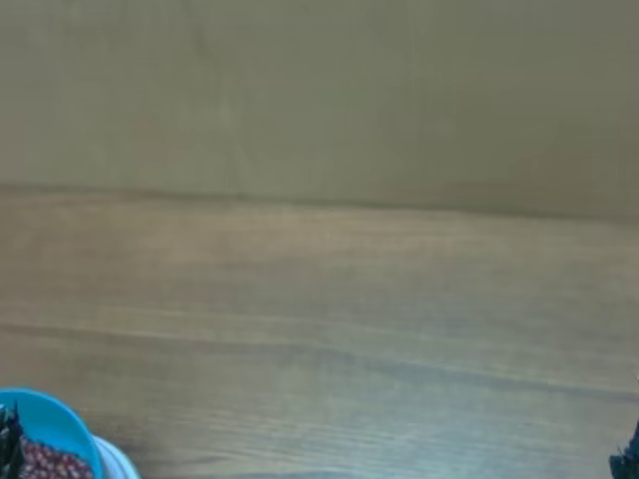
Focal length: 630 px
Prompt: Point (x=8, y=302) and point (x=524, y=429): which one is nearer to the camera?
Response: point (x=524, y=429)

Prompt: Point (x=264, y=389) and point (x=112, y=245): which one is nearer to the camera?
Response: point (x=264, y=389)

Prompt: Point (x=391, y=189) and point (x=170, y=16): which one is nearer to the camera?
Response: point (x=170, y=16)

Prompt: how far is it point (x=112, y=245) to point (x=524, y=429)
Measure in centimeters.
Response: 41.5

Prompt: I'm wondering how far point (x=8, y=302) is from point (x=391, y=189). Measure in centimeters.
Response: 38.1

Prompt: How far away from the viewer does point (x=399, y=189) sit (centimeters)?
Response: 59.1

